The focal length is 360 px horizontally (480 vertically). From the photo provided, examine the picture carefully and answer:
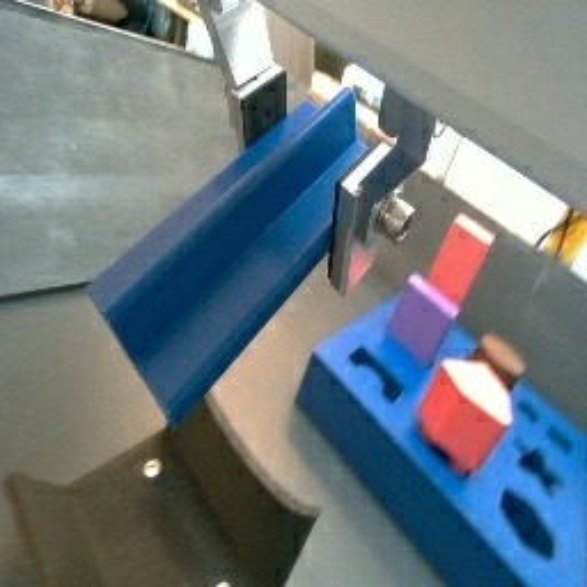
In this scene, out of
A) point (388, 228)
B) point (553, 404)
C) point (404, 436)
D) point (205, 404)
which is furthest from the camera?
point (553, 404)

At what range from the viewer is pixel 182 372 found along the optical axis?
104mm

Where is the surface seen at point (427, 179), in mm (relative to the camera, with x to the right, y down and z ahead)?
(218, -132, 552)

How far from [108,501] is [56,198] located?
22.6 centimetres

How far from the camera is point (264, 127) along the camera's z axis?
0.471 feet

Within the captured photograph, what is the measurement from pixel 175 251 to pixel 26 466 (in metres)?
0.196

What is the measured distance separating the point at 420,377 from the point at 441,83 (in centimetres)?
31.8

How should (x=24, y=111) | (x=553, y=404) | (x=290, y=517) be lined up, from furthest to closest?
(x=553, y=404), (x=24, y=111), (x=290, y=517)

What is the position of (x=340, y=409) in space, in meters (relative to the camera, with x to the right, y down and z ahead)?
(0.047, 0.076, 0.312)

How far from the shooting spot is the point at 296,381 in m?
0.366

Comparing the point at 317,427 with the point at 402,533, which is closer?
the point at 402,533

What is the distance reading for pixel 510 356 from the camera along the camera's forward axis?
330mm

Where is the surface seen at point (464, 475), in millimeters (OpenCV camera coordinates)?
(140, 108, 281)

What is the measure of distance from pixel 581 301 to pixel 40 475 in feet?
1.906

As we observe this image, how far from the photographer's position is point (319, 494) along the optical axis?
28.6cm

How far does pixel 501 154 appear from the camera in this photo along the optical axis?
6.4 cm

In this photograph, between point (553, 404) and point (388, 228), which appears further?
point (553, 404)

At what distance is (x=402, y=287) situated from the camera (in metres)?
0.587

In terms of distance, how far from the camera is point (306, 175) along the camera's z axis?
13.5 cm

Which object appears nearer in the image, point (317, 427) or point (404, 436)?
point (404, 436)

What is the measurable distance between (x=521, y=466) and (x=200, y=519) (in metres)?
0.303

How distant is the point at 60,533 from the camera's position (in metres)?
0.187

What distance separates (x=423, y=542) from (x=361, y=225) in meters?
0.243
